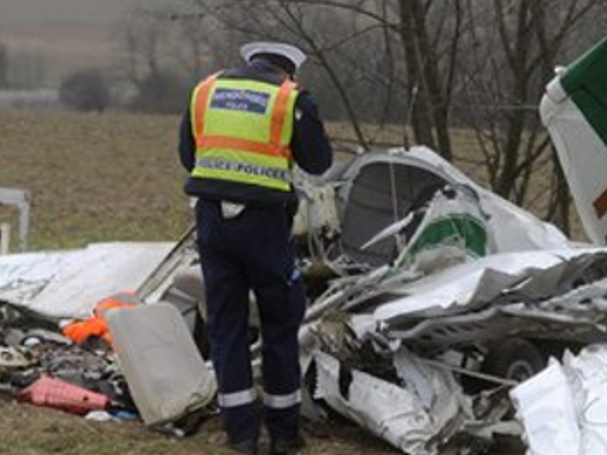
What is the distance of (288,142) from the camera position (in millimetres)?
7297

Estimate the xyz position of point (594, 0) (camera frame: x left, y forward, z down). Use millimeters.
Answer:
(-1732, 10468, -1353)

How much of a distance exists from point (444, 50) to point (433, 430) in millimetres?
4341

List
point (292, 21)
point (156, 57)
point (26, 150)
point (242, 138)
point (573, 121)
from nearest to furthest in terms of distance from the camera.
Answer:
point (242, 138)
point (573, 121)
point (292, 21)
point (26, 150)
point (156, 57)

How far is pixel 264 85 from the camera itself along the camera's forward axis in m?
7.30

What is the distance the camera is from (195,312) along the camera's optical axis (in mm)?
8841

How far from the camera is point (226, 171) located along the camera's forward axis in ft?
23.8

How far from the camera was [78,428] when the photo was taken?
747cm

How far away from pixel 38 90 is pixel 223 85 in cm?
4138

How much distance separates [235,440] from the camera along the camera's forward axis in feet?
24.1

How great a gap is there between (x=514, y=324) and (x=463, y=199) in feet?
4.74

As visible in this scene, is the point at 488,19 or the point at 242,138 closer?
the point at 242,138

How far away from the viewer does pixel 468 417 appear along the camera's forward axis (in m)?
7.11

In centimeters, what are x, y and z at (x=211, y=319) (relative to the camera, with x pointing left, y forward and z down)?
(39, 745, 39)

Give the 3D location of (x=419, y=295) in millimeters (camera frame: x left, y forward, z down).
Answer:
(-503, 7603, 294)

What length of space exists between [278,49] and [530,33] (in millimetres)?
3589

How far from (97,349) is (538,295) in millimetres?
2545

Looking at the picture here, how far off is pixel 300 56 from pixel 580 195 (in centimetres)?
212

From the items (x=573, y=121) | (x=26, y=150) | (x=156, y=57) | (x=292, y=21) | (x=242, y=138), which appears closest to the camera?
(x=242, y=138)

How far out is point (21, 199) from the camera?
1135 centimetres

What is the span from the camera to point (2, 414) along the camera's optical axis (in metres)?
7.76

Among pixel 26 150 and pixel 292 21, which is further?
pixel 26 150

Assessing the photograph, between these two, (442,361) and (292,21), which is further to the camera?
(292,21)
